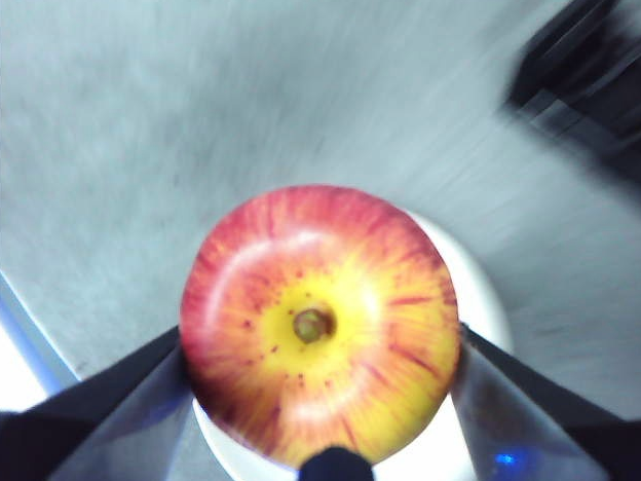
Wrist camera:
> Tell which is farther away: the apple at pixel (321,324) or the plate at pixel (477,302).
the plate
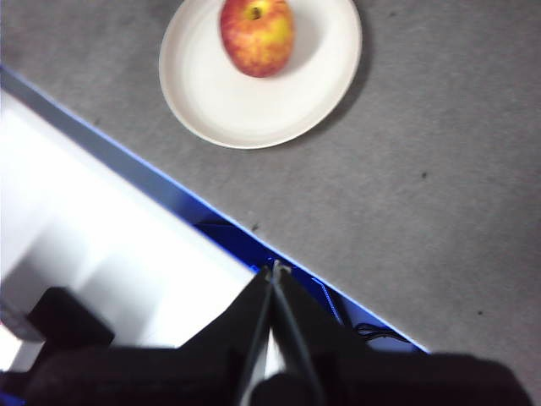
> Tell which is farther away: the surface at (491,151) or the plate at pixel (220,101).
the plate at pixel (220,101)
